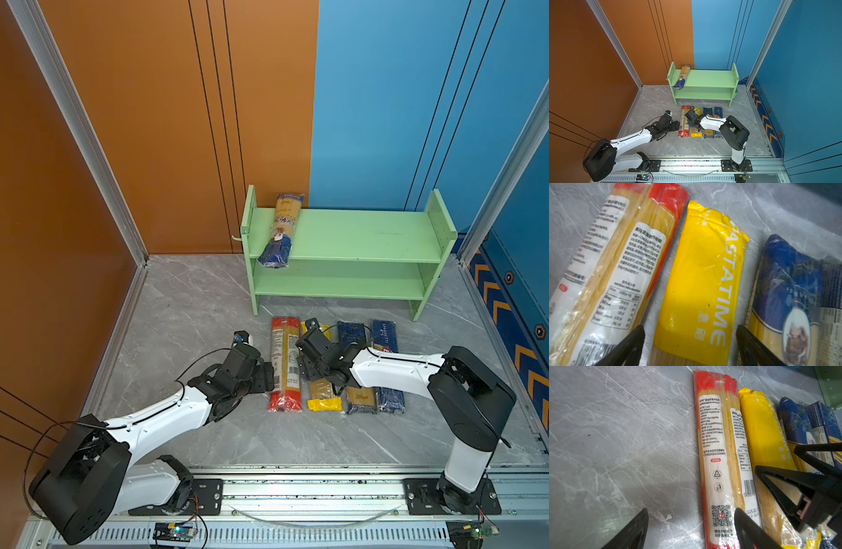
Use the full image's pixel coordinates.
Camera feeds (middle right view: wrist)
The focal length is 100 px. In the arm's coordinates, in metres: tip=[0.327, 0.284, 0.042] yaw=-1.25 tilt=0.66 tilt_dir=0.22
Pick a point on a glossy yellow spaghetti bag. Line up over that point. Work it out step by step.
Glossy yellow spaghetti bag: pixel (699, 281)
Spot straight below the gripper: (690, 330)
Gap right in the image: about 0.009 m
Gap up in the image: about 0.042 m
Image right, in the arm's axes = (cos(yaw), sin(yaw)) = (cos(-1.25), sin(-1.25)) = (0.315, -0.949)
Image up, in the arm's axes = (-sin(yaw), cos(yaw)) = (0.949, 0.315)
Move = gap right * image right + gap up * image up = 0.009 * (0.315, -0.949) + 0.042 * (0.949, 0.315) = (0.043, 0.005) m
Target = tip + move = (0.327, 0.284) + (0.043, 0.005) = (0.370, 0.289) m
Distance to move = sqrt(0.043^2 + 0.005^2) = 0.043 m
Already lined up (within 0.02 m)? 0.043 >= 0.02, so no
